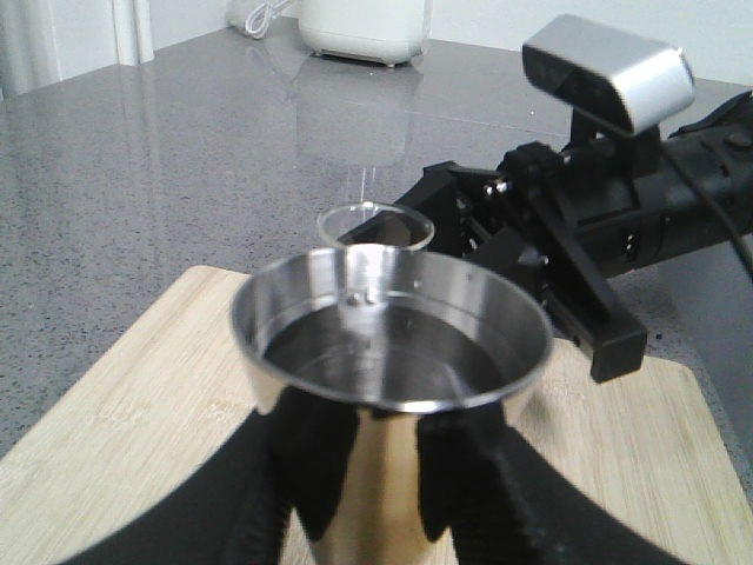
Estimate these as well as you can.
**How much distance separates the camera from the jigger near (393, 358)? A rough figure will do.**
110 millimetres

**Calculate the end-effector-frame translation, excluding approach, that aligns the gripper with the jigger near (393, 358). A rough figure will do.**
right 3 millimetres, up 16 millimetres

